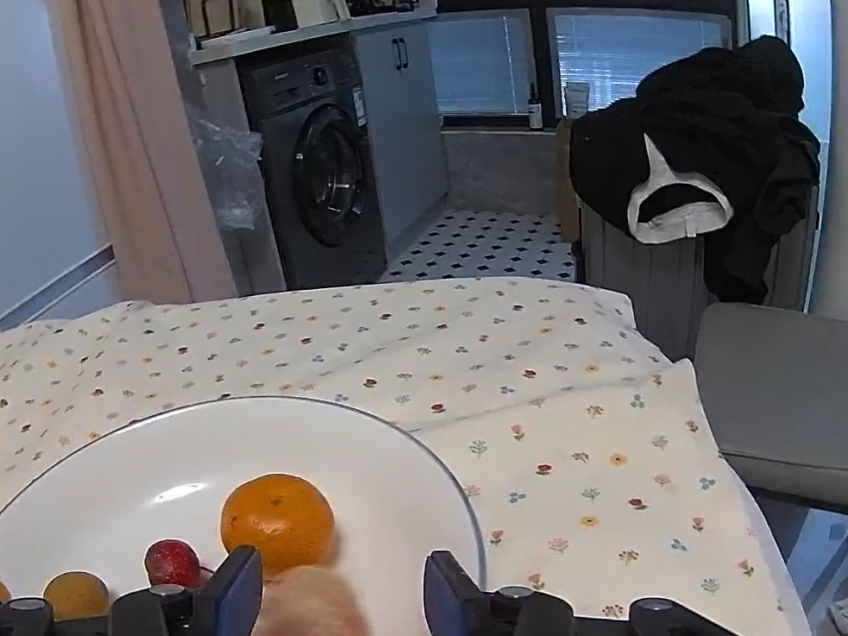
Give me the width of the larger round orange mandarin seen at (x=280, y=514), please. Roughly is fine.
Approx. 4cm.
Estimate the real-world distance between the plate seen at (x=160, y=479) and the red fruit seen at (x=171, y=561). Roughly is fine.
Approx. 6cm.
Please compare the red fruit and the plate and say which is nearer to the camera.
The red fruit.
